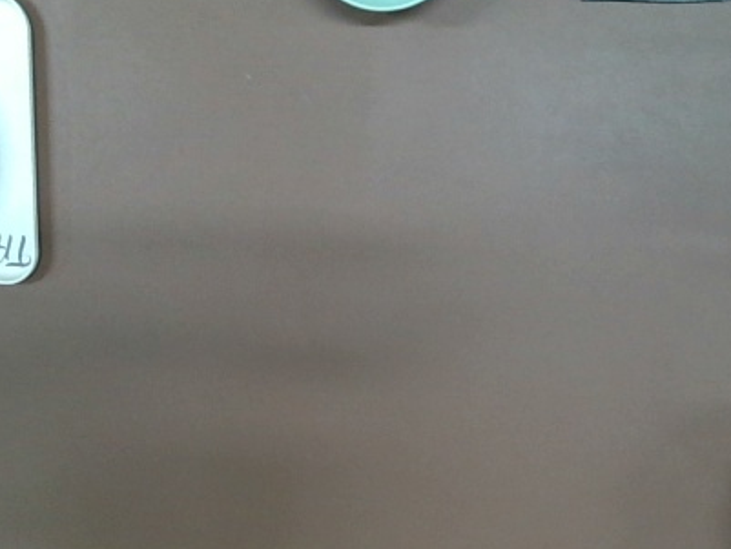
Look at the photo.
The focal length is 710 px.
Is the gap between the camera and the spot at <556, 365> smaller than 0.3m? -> No
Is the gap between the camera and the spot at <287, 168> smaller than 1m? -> Yes
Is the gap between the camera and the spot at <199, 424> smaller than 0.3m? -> No
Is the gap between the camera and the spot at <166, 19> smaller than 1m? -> Yes
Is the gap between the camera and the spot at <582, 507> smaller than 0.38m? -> No
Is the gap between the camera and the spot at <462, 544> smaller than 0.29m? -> No
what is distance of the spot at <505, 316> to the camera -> 0.637m
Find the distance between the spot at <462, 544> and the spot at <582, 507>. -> 0.122m
